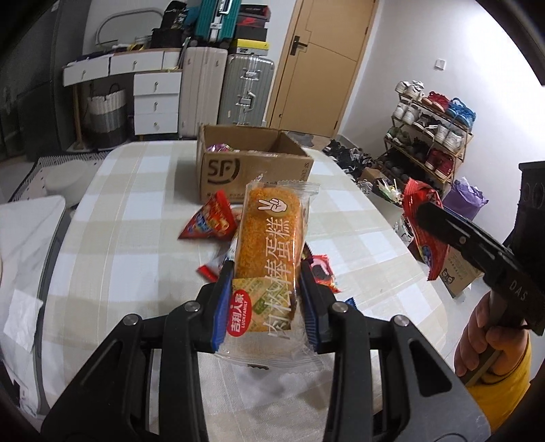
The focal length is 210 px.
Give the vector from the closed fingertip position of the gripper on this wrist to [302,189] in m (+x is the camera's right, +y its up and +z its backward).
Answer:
(0.023, 0.051, -0.012)

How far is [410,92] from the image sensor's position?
1.502 meters

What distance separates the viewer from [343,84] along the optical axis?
2.511 meters

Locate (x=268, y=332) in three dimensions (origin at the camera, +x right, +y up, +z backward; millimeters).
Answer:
(-1, -57, -88)

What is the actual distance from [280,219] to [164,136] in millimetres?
2042

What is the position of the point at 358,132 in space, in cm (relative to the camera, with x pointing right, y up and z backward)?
(129.2, 118.0, -269.1)

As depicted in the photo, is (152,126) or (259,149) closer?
(259,149)

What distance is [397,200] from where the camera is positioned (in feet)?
3.969

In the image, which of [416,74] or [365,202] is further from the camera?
[416,74]

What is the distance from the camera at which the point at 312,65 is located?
2.194m

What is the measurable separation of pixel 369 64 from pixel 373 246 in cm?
321.5

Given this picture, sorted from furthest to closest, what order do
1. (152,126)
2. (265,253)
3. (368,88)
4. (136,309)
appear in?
(368,88) > (152,126) > (136,309) > (265,253)

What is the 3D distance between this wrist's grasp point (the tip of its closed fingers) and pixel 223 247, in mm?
248

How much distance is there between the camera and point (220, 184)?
0.393 meters

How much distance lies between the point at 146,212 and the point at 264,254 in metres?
0.362

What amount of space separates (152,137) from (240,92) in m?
0.950

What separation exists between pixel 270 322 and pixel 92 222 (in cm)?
42.2

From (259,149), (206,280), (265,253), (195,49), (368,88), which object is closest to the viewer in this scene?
(265,253)

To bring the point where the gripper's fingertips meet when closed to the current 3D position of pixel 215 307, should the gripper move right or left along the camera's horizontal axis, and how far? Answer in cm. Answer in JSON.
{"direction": "left", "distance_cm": 2.3}

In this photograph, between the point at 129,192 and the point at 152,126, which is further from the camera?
the point at 152,126

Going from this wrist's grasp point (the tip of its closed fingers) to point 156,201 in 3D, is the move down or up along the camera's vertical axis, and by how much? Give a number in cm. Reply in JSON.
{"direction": "up", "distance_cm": 6.1}

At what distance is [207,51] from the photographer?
1252mm

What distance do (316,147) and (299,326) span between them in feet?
8.533

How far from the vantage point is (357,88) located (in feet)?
8.546

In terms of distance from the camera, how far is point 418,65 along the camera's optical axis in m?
1.548

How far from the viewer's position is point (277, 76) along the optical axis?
2.177 meters

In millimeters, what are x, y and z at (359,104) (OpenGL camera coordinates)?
(1336, 1625, -2616)
